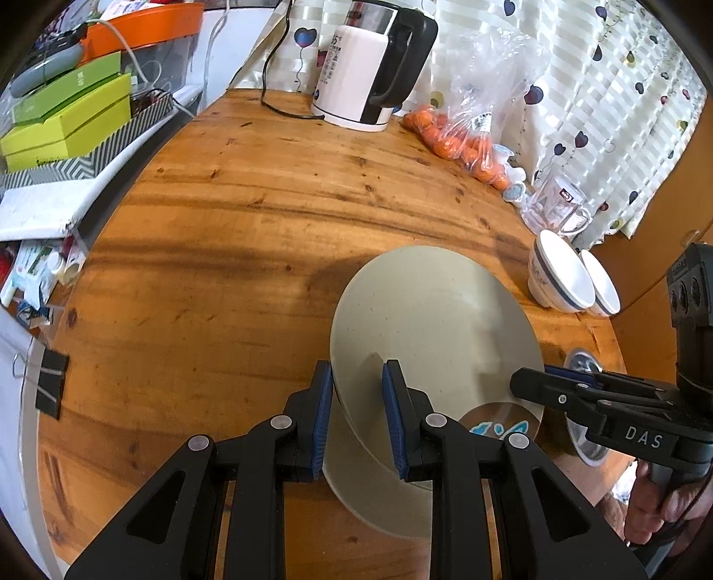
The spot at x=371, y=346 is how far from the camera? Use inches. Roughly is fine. 5 in.
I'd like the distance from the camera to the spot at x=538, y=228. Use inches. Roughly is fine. 15 in.
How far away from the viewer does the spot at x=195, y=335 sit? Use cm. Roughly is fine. 16 cm.
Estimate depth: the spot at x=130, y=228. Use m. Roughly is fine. 0.18 m.
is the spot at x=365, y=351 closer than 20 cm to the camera Yes.
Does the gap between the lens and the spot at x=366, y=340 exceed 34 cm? No.
